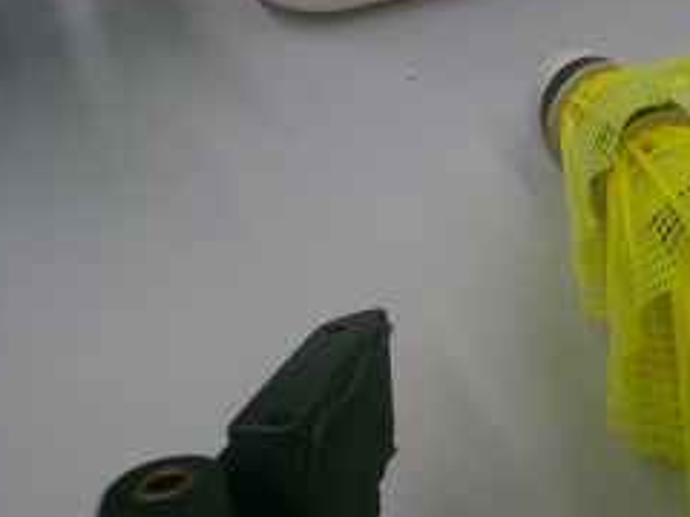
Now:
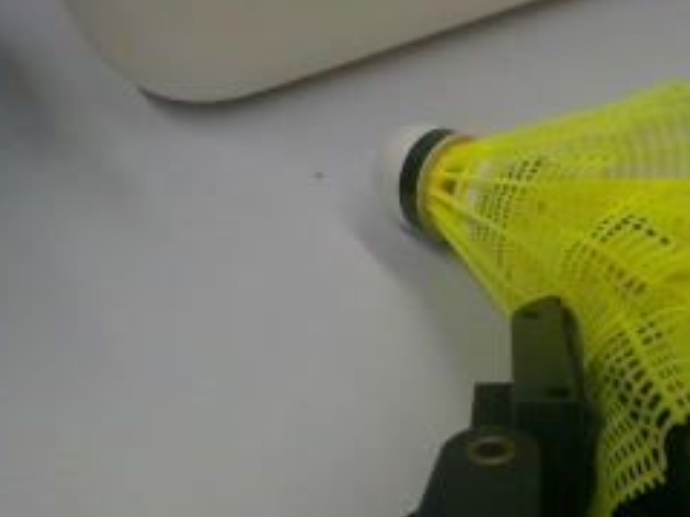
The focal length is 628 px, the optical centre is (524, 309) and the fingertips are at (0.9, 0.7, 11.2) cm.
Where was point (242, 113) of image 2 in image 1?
[350, 22]
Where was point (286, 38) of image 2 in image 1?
out of view
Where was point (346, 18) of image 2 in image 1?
out of view
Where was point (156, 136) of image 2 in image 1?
[271, 40]
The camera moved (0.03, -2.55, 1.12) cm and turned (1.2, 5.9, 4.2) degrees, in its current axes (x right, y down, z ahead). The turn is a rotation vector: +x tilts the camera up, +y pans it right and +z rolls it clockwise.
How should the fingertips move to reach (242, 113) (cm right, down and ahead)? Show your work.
Same point in image 1: (350, 22)
Lens distortion: small
With the camera's turn undone = (350, 22) rotated by (-1.2, -5.9, -4.2) degrees = (259, 44)
Parallax in y = 44 − 113 = -69 px
Pixels from centre = 44 − 309 = -265 px
Depth = (focal length × move down − pixels from centre × move ahead) ÷ parallax = (628 × (-2.55) − (-265) × 1.12) ÷ (-69) = (-1601.4 − (-296.8)) ÷ (-69) = -1304.6 ÷ (-69) = 18.9 cm
Right of the camera = (x − centre x) × depth ÷ focal length = (242 − 524) × 18.9 ÷ 628 = -8.5 cm
Down from the camera = (y − centre y) × depth ÷ focal length = (113 − 309) × 18.9 ÷ 628 = -5.9 cm
Offset = (right, down, depth) − fingertips = (-8.5, -5.9, 18.9) − (0.9, 0.7, 11.2) = (-9.4, -6.6, 7.7) cm
If I closed now, would that point be between the fingertips? no
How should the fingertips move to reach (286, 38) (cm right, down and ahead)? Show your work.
Same point in image 1: out of view, so can't triangulate
Estimated depth ≈ 18.3 cm
Right of the camera = (x − centre x) × depth ÷ focal length = (286 − 524) × 18.3 ÷ 628 = -6.9 cm
Down from the camera = (y − centre y) × depth ÷ focal length = (38 − 309) × 18.3 ÷ 628 = -7.9 cm
Offset = (right, down, depth) − fingertips = (-6.9, -7.9, 18.3) − (0.9, 0.7, 11.2) = (-7.8, -8.6, 7.1) cm
If I closed now, would that point be between the fingertips? no
